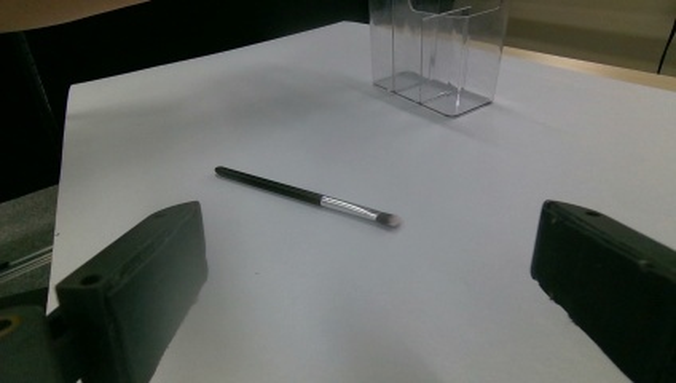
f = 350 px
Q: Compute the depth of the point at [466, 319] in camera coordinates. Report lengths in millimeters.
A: 156 millimeters
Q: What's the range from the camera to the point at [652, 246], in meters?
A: 0.064 meters
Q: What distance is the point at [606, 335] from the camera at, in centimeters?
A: 6.9 centimeters
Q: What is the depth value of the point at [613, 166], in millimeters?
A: 234 millimeters
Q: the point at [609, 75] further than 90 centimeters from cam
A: no
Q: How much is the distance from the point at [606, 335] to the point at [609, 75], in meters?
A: 0.453 meters
